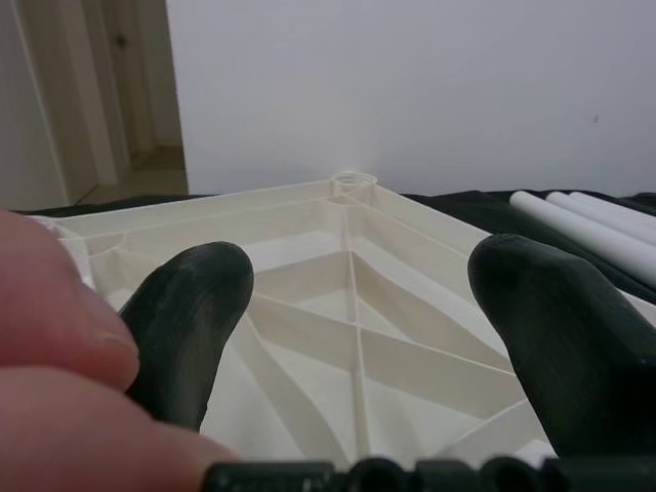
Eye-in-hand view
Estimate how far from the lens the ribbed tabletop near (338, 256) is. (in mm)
351 millimeters.
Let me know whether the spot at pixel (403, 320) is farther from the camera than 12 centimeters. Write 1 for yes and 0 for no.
1
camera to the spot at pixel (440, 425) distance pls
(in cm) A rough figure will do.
20 centimeters.
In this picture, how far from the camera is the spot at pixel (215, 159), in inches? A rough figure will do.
21 inches.
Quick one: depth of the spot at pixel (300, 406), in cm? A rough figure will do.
19 centimeters.
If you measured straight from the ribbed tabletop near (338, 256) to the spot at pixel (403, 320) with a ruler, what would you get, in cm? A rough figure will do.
9 centimeters.
